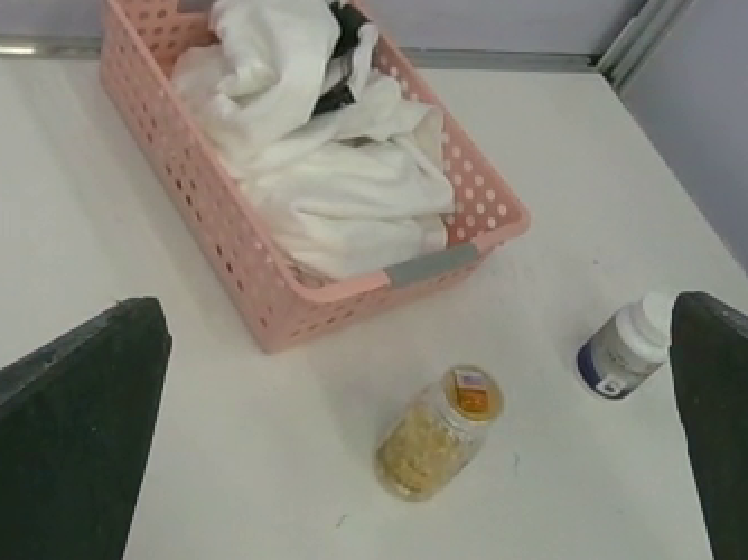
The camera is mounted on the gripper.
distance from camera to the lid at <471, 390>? 19.5 inches
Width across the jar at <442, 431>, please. 1.8 inches
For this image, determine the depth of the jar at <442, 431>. 19.6 inches
